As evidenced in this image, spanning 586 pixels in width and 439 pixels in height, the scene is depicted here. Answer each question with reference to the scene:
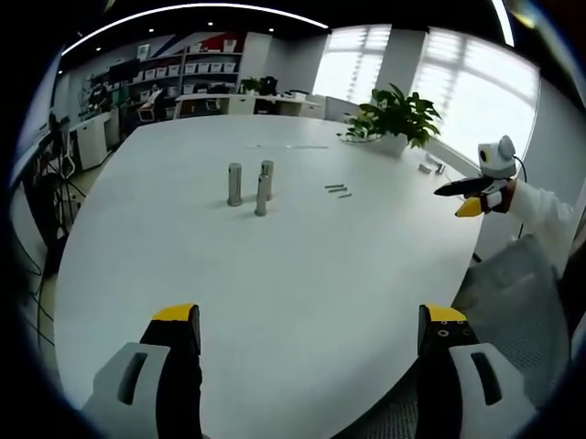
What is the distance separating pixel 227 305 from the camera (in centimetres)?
16.9

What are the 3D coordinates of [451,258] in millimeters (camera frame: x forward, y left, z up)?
(308, -298, -72)

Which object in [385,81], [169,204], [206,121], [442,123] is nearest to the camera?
[169,204]

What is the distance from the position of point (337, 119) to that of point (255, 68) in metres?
4.196

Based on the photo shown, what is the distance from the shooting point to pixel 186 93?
339.2cm

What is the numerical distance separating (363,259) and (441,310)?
17.2 cm

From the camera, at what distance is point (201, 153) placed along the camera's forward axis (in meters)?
0.431

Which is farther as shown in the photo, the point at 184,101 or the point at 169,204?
the point at 184,101

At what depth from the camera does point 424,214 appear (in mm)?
425

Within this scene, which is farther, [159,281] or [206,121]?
[206,121]

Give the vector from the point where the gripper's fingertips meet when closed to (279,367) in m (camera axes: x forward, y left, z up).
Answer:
(0.019, 0.026, -0.068)

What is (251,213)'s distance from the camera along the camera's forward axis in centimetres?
28.7

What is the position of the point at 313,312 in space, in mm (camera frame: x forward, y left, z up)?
(186, -8, -92)

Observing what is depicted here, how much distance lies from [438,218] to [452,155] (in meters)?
2.101

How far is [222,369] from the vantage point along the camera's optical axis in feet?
0.389

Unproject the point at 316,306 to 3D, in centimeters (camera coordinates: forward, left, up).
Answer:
(19.2, -1.1, -8.9)

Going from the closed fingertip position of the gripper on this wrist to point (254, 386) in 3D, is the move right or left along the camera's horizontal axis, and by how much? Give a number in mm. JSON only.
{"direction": "left", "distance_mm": 46}

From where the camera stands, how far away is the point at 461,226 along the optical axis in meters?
0.443

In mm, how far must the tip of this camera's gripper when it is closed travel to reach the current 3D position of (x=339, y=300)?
98

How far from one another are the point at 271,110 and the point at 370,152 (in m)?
3.690

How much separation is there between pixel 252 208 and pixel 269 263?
11.1 cm

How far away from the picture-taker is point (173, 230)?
0.727 ft

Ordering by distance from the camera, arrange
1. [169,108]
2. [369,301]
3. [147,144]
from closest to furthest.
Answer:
[369,301] → [147,144] → [169,108]

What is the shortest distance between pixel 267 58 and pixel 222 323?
599.0 cm

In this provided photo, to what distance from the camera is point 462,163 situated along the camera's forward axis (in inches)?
65.11

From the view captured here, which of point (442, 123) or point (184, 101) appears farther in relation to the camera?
point (184, 101)

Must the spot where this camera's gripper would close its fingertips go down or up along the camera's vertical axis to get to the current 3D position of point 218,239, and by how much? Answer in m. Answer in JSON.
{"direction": "up", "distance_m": 0.038}
